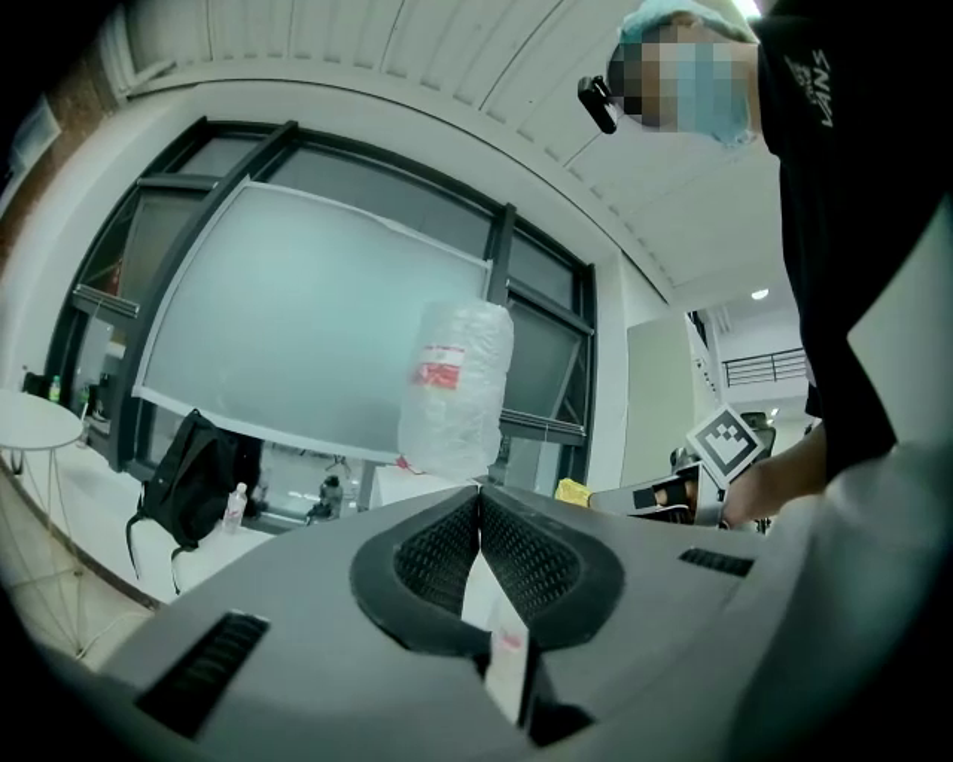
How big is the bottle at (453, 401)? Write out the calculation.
Physical size ≈ 47.7 cm
Opposite edges: (442, 477), (469, 296)
Size in the image = √((469 − 442)² + (477 − 296)²) = 183 px
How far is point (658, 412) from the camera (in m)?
1.219
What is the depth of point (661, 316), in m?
2.262
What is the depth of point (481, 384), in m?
0.557
